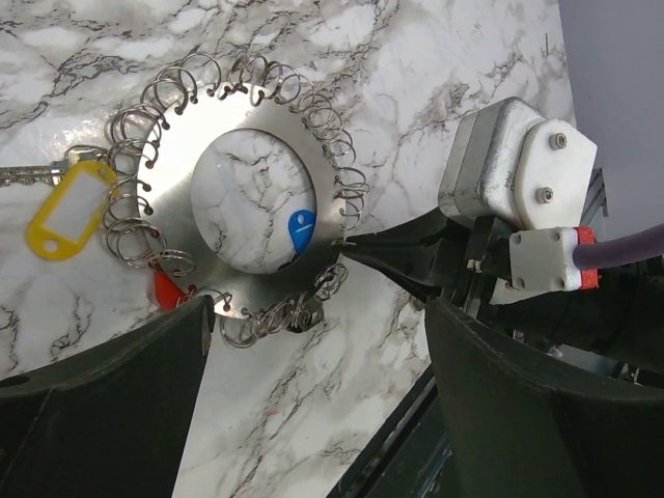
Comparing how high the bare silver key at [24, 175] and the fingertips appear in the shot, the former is higher.
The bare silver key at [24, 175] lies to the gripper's left.
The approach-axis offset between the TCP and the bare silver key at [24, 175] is 2.1 in.
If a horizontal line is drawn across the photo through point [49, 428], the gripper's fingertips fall above it.
